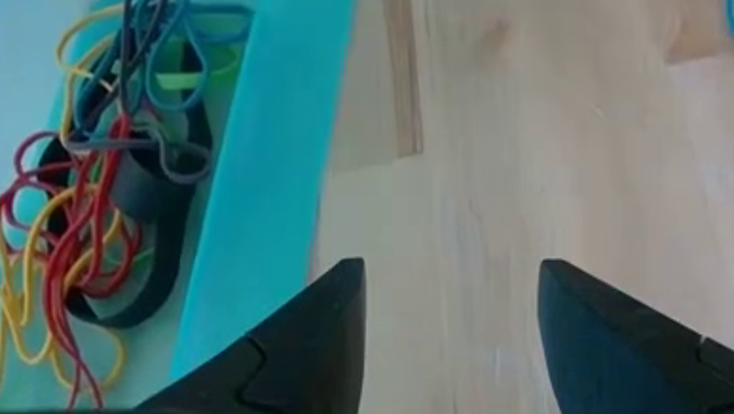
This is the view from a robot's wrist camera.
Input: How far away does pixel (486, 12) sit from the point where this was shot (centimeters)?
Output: around 23.7 cm
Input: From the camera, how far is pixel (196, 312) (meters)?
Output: around 0.164 m
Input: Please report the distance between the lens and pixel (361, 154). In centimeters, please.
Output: around 23.8 cm
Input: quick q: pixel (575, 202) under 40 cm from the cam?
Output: yes
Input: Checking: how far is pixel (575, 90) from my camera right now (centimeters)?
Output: around 21.2 cm
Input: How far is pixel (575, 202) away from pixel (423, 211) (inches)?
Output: around 2.1 in
